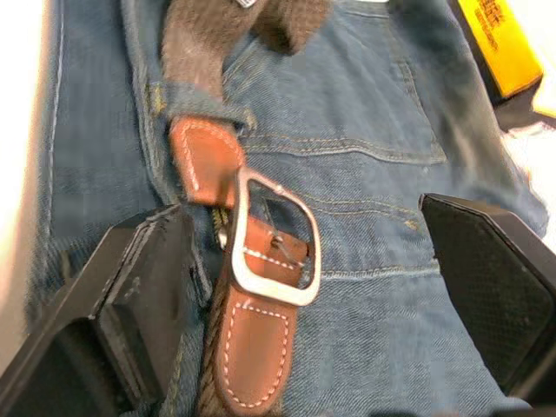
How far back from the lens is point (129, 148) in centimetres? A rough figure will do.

12

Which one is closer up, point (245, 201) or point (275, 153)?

point (245, 201)

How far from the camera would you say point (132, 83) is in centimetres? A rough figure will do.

13

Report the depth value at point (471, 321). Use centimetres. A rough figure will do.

8

